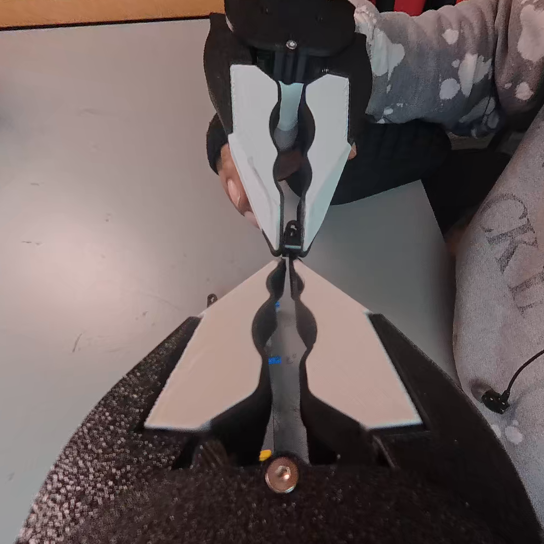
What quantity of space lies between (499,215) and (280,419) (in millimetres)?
213

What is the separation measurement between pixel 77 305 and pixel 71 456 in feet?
0.752

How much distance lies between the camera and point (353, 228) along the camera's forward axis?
270 mm

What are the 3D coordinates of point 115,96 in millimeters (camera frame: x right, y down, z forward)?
(-190, -214, 390)

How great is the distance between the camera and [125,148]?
343mm

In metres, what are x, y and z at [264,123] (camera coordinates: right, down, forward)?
(-0.002, -0.076, 0.155)

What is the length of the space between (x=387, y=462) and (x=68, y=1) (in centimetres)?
64.7

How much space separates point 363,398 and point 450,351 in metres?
0.187

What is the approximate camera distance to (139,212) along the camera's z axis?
298 millimetres

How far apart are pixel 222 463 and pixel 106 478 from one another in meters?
0.022

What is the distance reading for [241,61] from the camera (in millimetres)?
163

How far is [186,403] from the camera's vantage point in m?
0.068

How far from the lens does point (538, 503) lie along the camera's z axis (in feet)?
0.481

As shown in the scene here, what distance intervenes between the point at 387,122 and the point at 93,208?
311 millimetres

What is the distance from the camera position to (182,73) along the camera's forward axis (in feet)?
1.329

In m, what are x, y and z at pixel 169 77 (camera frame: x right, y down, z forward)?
(-0.128, -0.249, 0.403)

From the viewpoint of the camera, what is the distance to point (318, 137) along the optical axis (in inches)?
6.08

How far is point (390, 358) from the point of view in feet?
0.252
